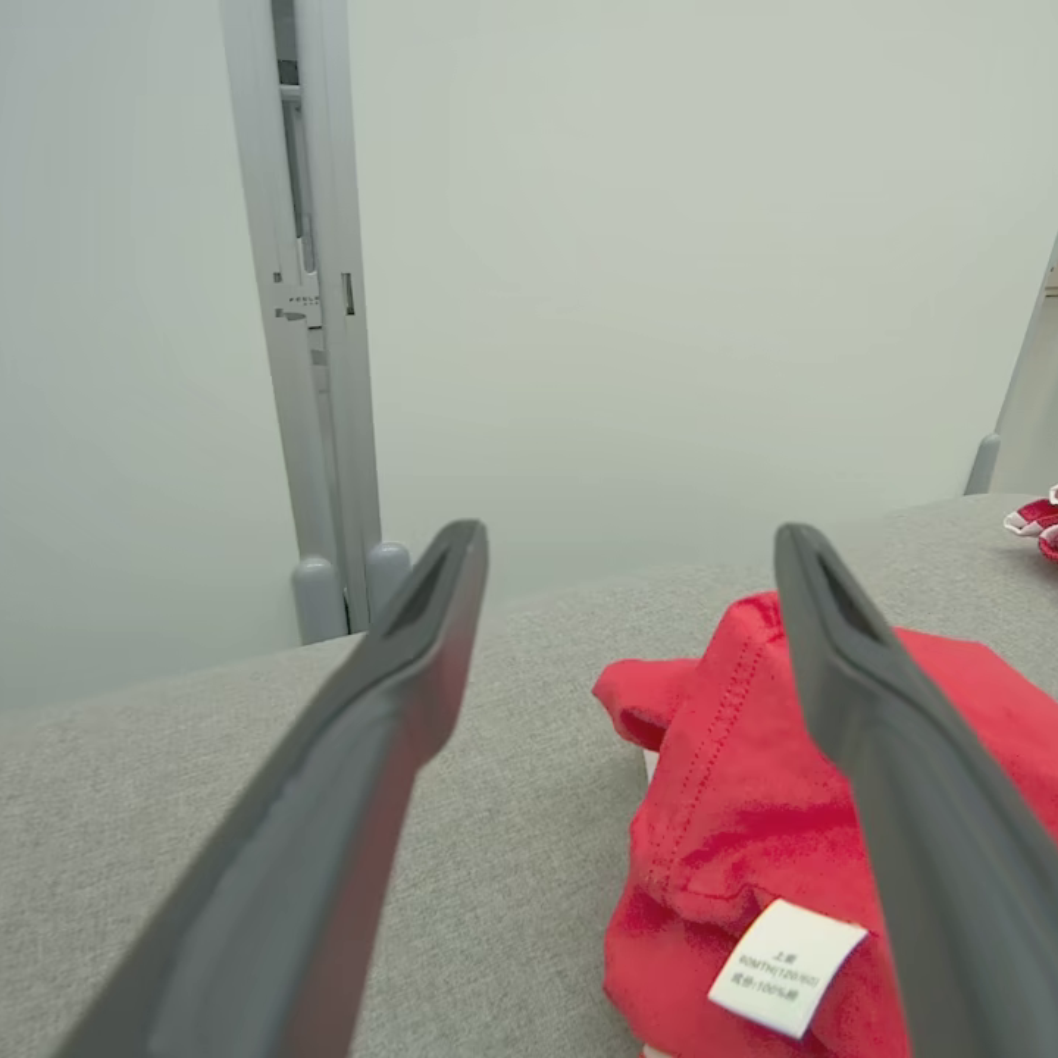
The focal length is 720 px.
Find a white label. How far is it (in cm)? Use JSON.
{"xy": [794, 949], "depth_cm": 16.5}
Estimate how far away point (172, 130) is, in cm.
49.0
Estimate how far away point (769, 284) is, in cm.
79.7
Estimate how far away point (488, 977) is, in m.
0.220
